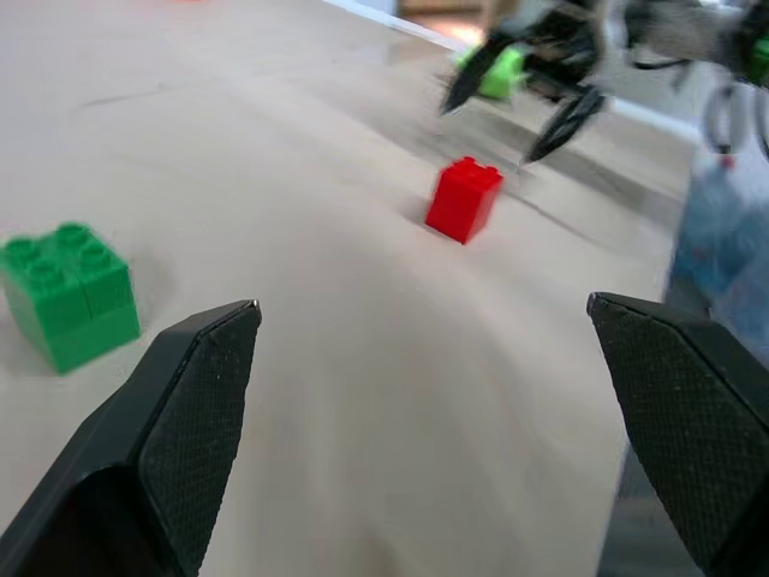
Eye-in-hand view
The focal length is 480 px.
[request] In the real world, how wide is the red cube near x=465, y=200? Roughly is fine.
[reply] About 4 cm
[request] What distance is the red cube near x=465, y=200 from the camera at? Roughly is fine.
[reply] About 28 cm
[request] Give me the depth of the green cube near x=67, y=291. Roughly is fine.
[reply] About 16 cm
